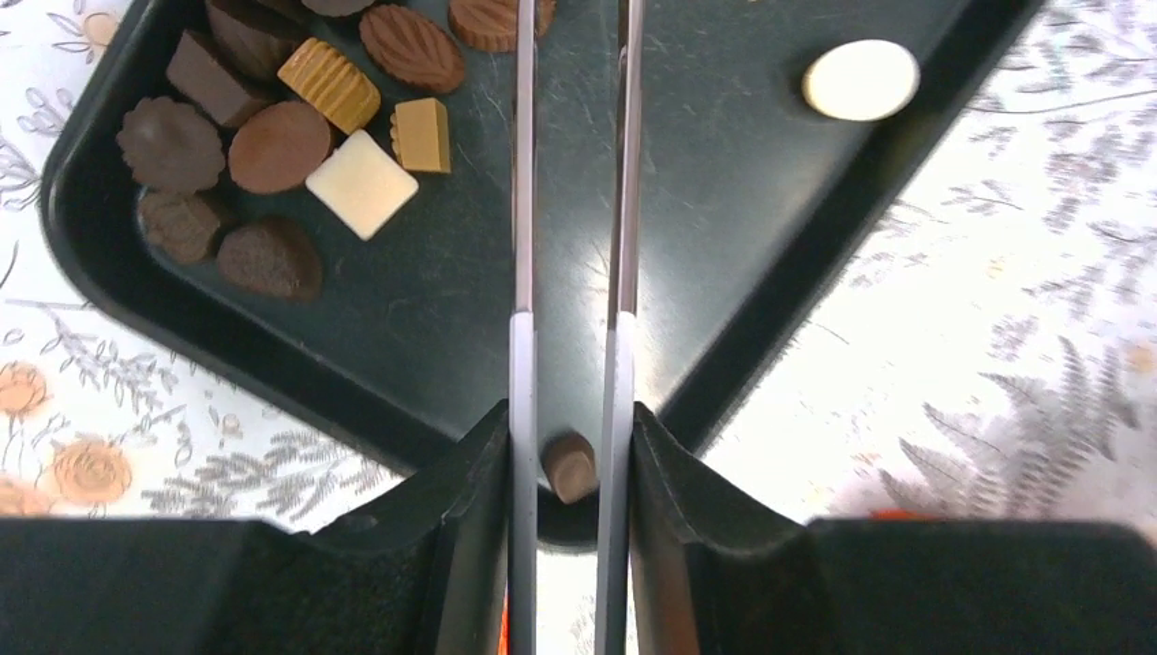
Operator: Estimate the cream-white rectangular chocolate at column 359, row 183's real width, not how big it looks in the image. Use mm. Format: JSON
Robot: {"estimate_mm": 27}
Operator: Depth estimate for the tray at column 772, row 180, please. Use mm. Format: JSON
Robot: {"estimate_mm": 234}
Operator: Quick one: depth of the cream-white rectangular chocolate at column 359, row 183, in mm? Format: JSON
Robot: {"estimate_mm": 198}
